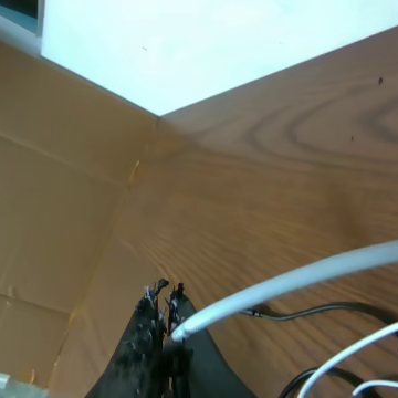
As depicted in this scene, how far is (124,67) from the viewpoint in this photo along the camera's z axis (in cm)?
76.2

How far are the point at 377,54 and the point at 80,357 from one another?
0.783 meters

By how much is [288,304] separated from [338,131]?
18.2 centimetres

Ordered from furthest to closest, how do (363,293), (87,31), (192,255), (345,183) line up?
1. (87,31)
2. (192,255)
3. (345,183)
4. (363,293)

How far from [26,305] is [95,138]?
0.477 meters

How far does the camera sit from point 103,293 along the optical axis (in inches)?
32.33

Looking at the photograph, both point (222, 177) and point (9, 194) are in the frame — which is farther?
point (9, 194)

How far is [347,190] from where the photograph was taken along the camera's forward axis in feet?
1.134

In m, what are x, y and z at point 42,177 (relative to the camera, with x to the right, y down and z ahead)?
(-0.402, -0.055, 0.878)

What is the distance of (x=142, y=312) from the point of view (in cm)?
8.7

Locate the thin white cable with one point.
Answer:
(334, 275)

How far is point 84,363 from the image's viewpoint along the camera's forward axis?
2.459ft

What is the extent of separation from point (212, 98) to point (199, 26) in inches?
8.20

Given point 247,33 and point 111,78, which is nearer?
point 247,33

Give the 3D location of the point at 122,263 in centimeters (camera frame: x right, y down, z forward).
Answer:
(-17.2, 14.4, 78.7)

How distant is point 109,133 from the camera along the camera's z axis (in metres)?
0.943

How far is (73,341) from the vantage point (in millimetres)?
867

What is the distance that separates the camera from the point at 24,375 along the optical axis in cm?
91.2
